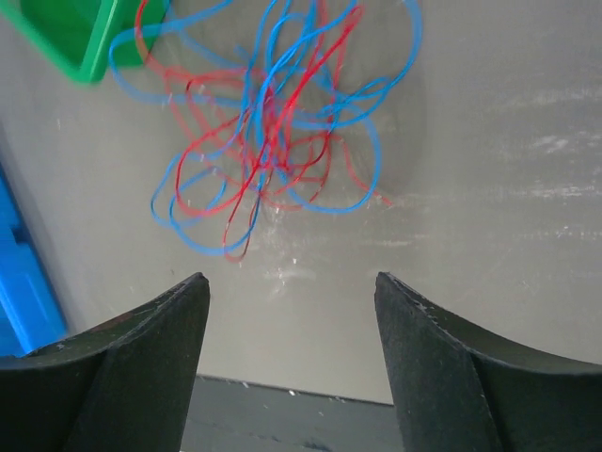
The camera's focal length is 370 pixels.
closer one? the surface at (205, 130) / the surface at (454, 282) the surface at (454, 282)
Has the surface at (332, 138) got more than 18 cm of space between it and the camera? yes
Determine whether the surface at (301, 178) or the surface at (589, 185) is closer to the camera. the surface at (589, 185)
Would you say the surface at (113, 126) sits under 14 cm away from the camera? no
What distance separates the surface at (130, 387) from the camera? Round it. 8 cm
How far do you reckon the surface at (454, 282) is from the surface at (130, 387)? Round it. 24 cm
